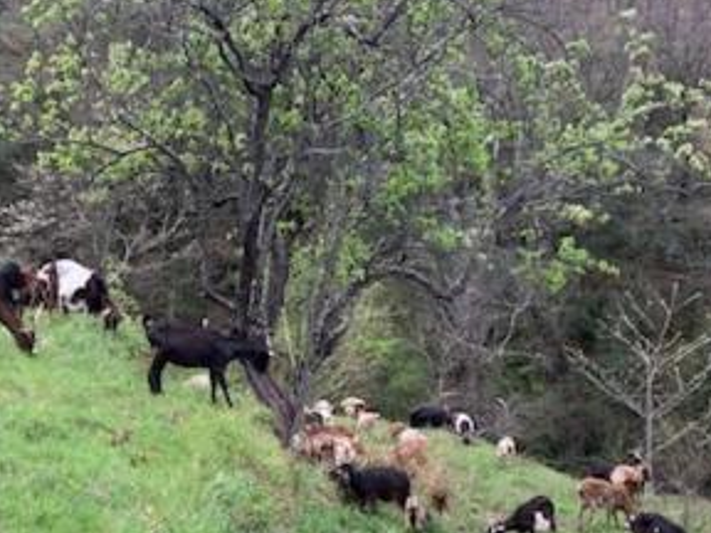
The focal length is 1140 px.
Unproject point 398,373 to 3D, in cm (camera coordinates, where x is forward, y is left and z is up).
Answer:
(2958, -109, -277)

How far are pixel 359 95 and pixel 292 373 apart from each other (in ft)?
11.8

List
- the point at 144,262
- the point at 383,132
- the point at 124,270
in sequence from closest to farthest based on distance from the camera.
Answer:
the point at 383,132 < the point at 124,270 < the point at 144,262

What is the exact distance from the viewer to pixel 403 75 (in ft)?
39.6

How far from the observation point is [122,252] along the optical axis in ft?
86.9

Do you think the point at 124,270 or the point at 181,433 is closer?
the point at 181,433

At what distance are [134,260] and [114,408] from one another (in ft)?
57.9

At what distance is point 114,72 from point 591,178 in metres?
5.18

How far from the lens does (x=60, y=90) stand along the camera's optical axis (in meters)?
12.6

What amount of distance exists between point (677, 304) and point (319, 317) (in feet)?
63.2

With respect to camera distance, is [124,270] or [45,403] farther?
[124,270]

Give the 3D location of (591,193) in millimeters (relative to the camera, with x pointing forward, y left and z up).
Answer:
(15819, -3096, 937)

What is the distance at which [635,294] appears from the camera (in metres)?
30.9

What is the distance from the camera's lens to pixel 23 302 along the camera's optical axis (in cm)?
1448

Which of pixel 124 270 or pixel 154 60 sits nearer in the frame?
pixel 154 60

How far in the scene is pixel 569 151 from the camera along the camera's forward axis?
1233 centimetres

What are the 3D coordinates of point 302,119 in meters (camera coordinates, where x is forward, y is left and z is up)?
(12.55, 0.59, 1.57)

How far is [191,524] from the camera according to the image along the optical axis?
662cm

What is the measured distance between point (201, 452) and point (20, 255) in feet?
63.0

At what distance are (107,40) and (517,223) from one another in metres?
5.82

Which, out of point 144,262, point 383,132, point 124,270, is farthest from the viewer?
point 144,262

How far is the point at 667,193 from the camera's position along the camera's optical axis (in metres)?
30.3

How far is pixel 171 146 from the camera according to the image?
12.9 metres
